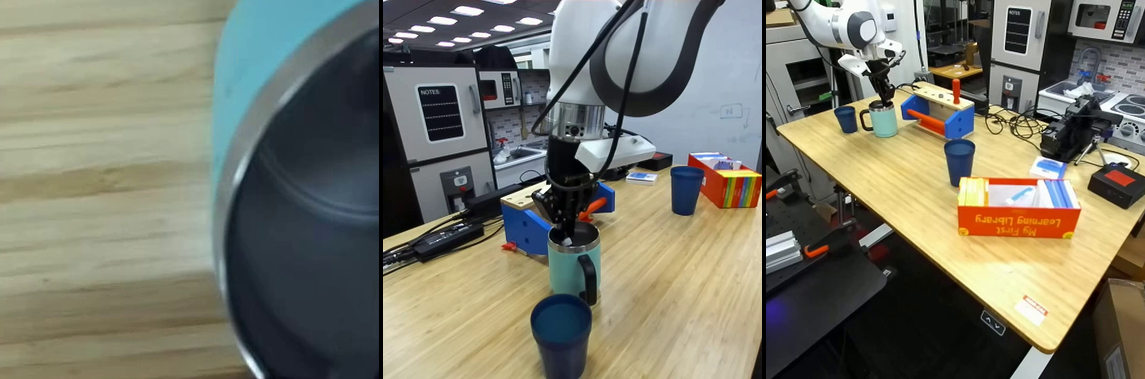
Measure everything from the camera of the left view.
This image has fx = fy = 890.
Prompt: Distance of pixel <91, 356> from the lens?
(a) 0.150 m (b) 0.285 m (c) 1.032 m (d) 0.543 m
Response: (b)

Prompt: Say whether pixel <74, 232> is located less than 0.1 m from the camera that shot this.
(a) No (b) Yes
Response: (a)

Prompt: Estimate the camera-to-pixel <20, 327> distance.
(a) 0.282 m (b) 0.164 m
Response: (a)

